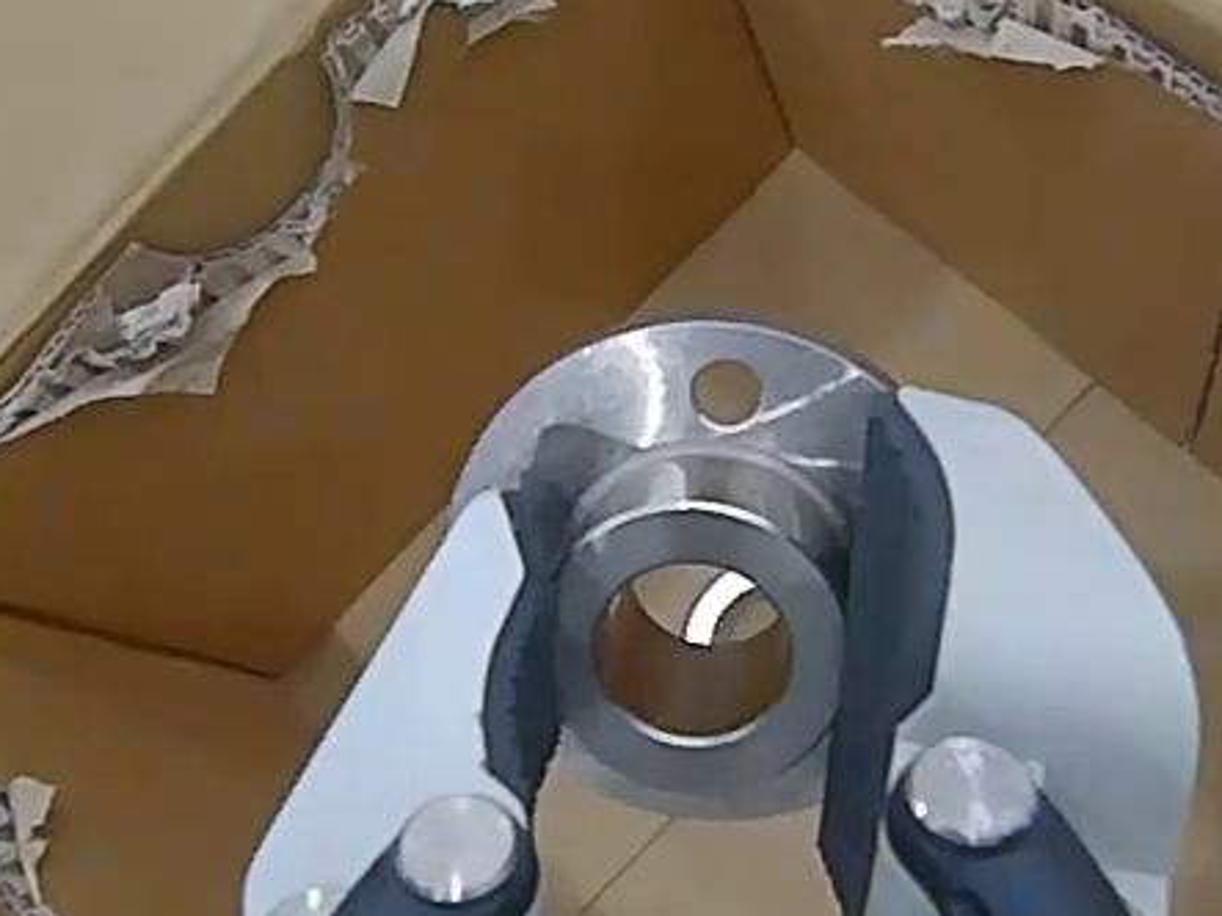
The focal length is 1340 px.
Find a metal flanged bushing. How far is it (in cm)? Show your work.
Location: (688, 464)
Edge pixels: (617, 793), (692, 321)
Size in pixels = √((692 - 617)² + (793 - 321)²) = 478 px
Actual size ≈ 4.7 cm
Distance = focal length × actual size / size in pixels = 1340 × 4.7 / 478 = 13.2 cm
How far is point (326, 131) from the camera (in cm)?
27.3
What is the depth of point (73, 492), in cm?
29.2
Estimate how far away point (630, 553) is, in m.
0.122
